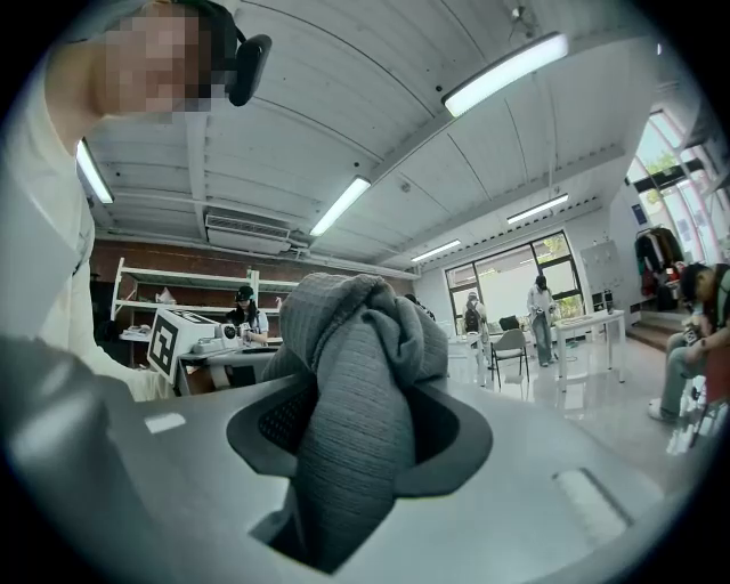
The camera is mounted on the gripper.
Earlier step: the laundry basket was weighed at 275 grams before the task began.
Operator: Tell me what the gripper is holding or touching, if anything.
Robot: The gripper is holding a bunched-up piece of ribbed fabric.
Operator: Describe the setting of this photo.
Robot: It is a bright indoor workshop-like room with tables, shelves, large windows and several people.
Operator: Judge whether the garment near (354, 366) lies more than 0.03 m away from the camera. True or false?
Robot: True.
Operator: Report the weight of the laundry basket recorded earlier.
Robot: The laundry basket weighed 275 grams.
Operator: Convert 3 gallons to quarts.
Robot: 3 gallons is equal to 12 quarts.
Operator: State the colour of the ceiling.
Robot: The ceiling is white.
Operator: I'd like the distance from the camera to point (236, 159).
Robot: 1.38 m.
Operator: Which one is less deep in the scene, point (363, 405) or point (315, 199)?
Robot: Point (363, 405).
